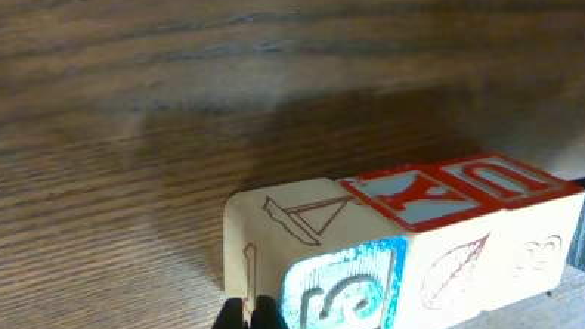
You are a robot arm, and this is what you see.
1. camera distance: the point at 293,0 less than the point at 551,217?
yes
2. Range to the point at 129,73? Use a full sentence.
In camera coordinates, the point at 129,73 has a depth of 3.7 in.
3. How far does the camera sit from the point at 192,303? Use a full sentence.
The photo places the point at 192,303 at a depth of 4.8 in.
4. how far is the point at 192,303 from the point at 293,0 in real life
Use a full sentence.
From the point at 293,0 to the point at 192,303 it is 3.1 in.
5. Give the depth of the point at 144,112 relative to the camera. Use a full sentence.
From where the picture was taken, the point at 144,112 is about 3.9 in away.
6. i need the depth for the point at 495,58
Use a full sentence.
The camera is separated from the point at 495,58 by 5.6 in.
7. Depth estimate for the point at 401,109, please. Use a full sentence.
In this image, the depth of the point at 401,109 is roughly 5.2 in.
8. If I drew a straight line from the point at 495,58 to the point at 129,73, how long would it be? Use a full sentence.
distance from the point at 495,58 to the point at 129,73 is roughly 4.1 in
